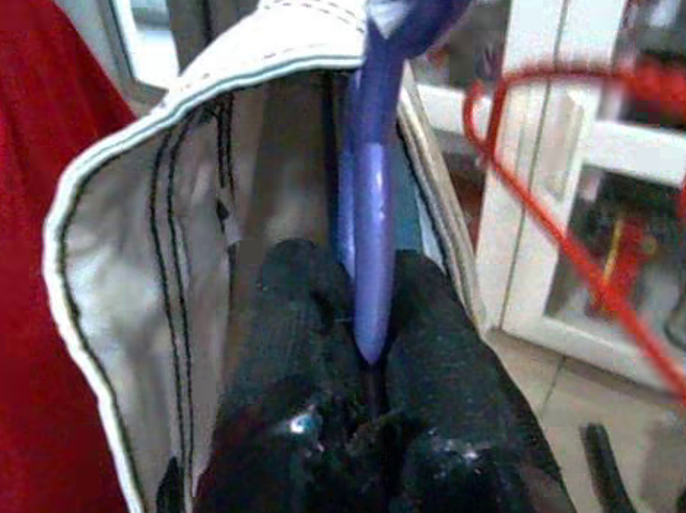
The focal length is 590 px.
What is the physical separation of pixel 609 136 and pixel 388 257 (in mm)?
745

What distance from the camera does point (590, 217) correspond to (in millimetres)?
874

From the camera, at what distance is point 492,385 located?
0.214 feet

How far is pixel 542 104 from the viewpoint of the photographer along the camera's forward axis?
743 millimetres

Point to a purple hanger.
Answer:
(368, 210)

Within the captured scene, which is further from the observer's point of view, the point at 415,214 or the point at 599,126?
the point at 599,126

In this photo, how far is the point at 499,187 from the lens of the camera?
0.852m

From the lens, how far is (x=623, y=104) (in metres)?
0.719

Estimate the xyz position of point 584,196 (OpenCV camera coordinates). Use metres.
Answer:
(0.329, -0.083, 0.822)

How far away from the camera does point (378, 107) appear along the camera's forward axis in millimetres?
68

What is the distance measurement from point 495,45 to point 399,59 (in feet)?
2.685

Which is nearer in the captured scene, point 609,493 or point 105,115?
point 105,115

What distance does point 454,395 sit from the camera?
64 millimetres

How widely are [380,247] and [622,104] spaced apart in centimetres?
74.7

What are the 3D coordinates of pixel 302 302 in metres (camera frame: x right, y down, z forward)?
(-0.005, 0.006, 0.073)

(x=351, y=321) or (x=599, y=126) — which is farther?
(x=599, y=126)

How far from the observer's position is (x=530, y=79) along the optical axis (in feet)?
2.366

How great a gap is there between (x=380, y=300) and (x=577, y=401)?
3.284 ft
